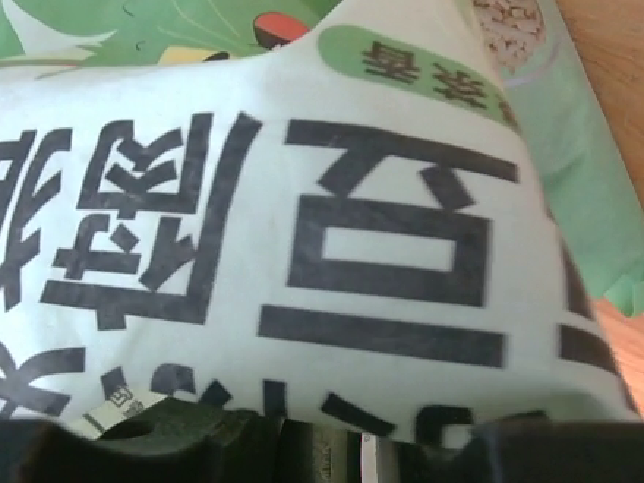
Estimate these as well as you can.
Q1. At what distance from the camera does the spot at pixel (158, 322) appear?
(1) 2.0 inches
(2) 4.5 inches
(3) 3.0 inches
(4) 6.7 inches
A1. 3

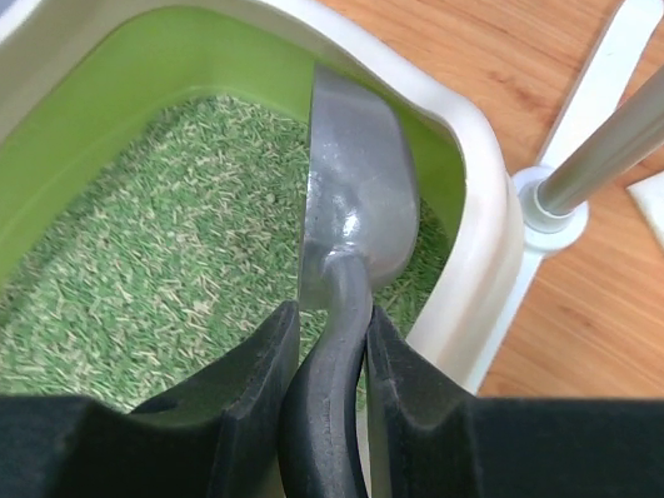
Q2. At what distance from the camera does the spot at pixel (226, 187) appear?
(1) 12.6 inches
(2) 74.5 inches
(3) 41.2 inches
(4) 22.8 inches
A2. 1

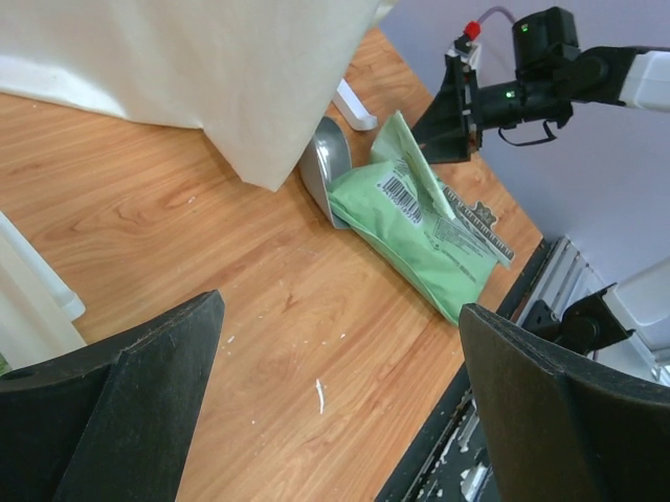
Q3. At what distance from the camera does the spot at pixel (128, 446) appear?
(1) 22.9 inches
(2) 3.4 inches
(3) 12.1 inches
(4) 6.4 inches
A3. 2

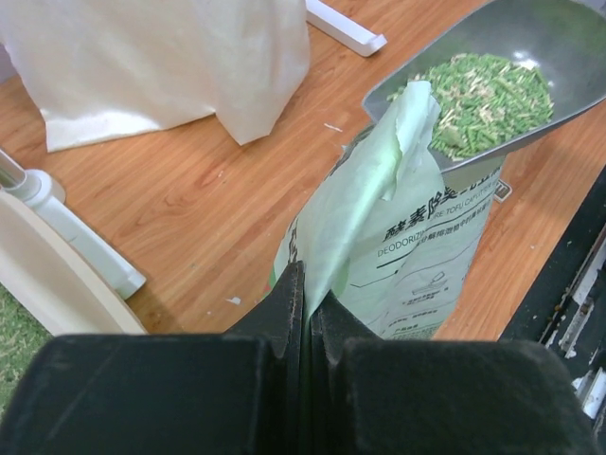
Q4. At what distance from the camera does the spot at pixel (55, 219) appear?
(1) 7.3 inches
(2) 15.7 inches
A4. 2

